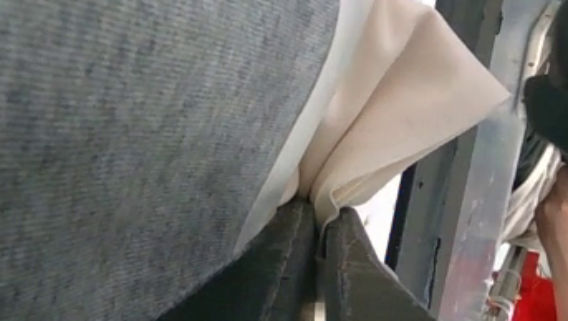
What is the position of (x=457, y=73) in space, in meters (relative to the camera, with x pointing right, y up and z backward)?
(0.033, 0.016, -0.133)

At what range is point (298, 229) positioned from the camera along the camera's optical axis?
4.89 inches

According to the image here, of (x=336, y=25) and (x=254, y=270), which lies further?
(x=336, y=25)

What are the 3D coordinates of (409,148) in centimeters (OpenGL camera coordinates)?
(2.5, 0.2, -13.8)

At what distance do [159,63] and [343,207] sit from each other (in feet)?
0.202

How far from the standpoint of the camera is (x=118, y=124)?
8.6cm

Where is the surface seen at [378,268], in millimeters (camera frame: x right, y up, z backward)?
(14, -16, -104)

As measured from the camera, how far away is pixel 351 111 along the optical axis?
138 mm

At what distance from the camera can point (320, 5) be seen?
12.5 cm

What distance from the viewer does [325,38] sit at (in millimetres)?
128

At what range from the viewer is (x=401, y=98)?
0.137 m

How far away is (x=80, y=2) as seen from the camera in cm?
7.5

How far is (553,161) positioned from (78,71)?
41.28 inches

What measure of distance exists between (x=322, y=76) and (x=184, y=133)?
0.038 meters

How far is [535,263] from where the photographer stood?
1.098 metres

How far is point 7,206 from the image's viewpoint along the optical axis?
7.5cm

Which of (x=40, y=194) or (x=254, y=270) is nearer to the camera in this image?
(x=40, y=194)

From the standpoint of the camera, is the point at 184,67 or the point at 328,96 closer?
the point at 184,67

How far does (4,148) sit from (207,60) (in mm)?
35

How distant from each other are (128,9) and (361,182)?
0.074 meters

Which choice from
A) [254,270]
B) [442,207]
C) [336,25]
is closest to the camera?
[254,270]

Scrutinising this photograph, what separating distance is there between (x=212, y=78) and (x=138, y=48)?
0.019 metres

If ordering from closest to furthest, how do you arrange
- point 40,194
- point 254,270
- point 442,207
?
point 40,194 → point 254,270 → point 442,207
